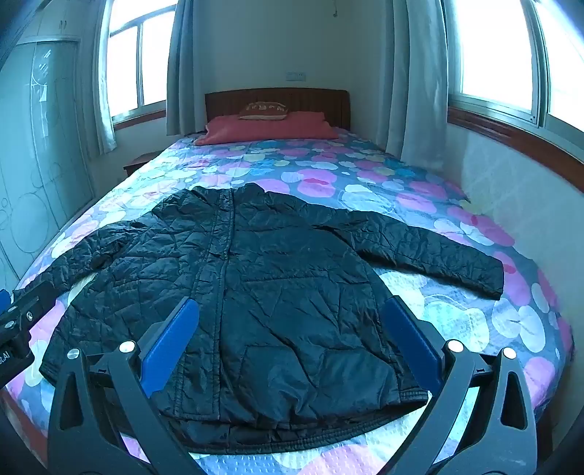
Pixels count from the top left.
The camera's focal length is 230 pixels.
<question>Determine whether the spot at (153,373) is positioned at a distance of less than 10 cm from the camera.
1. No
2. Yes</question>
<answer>2</answer>
